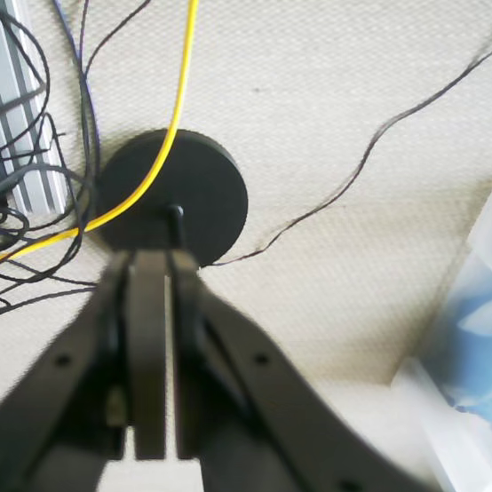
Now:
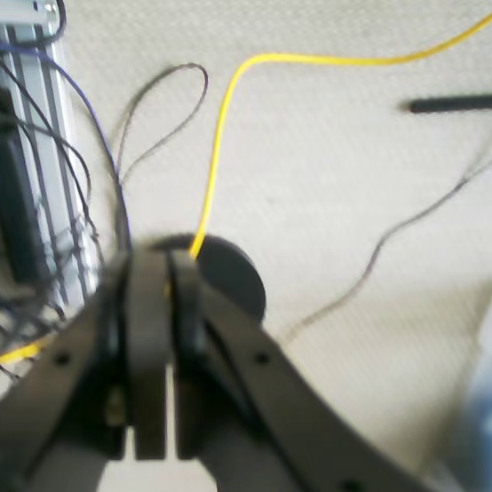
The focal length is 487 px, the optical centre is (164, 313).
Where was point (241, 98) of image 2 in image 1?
out of view
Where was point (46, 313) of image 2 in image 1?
[10, 221]
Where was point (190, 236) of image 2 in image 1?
[164, 131]
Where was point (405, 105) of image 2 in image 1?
out of view
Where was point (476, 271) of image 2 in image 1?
[474, 166]
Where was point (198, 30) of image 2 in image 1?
out of view
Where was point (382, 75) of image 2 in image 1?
out of view
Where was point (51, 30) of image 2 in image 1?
out of view
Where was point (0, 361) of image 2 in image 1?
out of view
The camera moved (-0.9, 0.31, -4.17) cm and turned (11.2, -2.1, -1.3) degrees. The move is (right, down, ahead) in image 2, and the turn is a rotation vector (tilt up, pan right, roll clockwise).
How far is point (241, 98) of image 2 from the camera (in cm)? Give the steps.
Same point in image 1: out of view, so can't triangulate
Depth ≈ 57.0 cm
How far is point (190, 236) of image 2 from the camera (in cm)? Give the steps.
Same point in image 1: (164, 131)
Lens distortion: small
Without the rotation = (164, 131) rotated by (-11.2, 2.1, 1.3) degrees = (184, 233)
Shift in x = 184 - 190 = -6 px, too small to triangulate
Depth ≈ 65.2 cm
